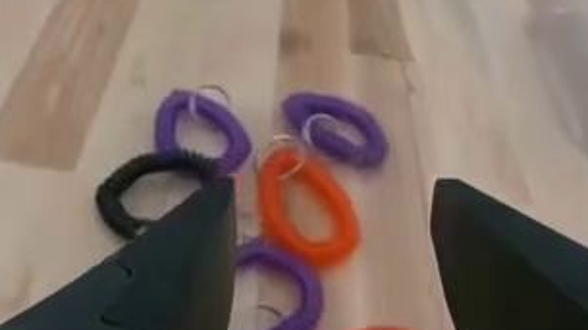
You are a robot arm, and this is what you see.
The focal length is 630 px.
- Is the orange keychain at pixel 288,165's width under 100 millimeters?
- Yes.
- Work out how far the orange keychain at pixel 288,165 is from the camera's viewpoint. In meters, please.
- ~0.301 meters.
